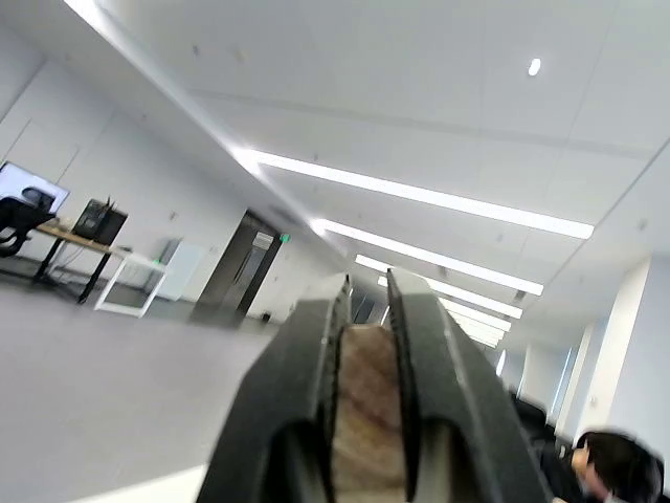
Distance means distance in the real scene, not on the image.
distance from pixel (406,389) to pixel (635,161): 2575 mm
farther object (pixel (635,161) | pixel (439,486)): pixel (635,161)
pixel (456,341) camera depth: 66 mm
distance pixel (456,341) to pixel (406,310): 12 mm
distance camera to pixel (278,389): 58 mm
